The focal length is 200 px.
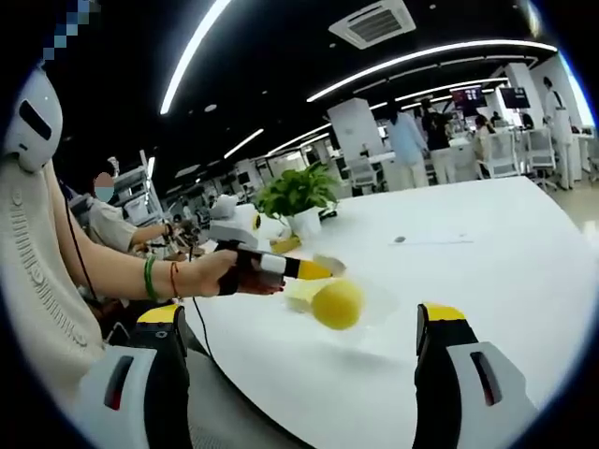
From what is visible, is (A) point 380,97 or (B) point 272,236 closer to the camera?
(B) point 272,236

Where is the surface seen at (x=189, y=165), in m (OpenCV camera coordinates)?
(-3.323, -1.686, 5.065)

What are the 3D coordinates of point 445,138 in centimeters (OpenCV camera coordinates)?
(203.1, -115.8, 203.7)

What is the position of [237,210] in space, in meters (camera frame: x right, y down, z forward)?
(-0.096, -0.016, 0.288)

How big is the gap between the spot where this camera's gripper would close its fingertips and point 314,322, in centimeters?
33.2

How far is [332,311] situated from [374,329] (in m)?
0.152

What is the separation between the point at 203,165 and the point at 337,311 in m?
6.300

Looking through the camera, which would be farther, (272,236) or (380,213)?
(272,236)

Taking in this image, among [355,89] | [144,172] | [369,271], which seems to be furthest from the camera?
[355,89]

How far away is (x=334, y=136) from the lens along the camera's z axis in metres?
5.376

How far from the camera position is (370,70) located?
3055 millimetres

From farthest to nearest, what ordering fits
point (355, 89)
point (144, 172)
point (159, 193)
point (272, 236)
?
point (159, 193), point (355, 89), point (144, 172), point (272, 236)

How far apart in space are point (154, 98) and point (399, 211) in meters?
3.384

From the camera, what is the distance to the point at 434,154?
222.7 cm

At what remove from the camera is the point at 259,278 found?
279 millimetres

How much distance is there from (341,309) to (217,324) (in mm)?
441

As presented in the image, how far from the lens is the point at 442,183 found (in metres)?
2.349

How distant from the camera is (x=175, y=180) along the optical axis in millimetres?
5189

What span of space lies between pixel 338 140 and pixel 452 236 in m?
5.456

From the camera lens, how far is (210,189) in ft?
18.389

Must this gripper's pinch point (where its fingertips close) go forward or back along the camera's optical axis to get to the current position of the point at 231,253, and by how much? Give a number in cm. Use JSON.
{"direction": "forward", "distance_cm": 13.0}

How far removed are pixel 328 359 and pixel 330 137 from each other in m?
5.867

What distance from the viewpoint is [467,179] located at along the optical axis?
211.4cm

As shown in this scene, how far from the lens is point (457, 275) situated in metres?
0.338

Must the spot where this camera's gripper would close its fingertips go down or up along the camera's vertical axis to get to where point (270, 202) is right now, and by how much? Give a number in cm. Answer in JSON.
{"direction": "up", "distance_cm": 14.1}

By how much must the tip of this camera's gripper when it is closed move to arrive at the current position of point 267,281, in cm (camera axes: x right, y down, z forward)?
(-6.1, 3.3, 15.3)

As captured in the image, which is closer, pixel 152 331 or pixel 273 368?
pixel 152 331
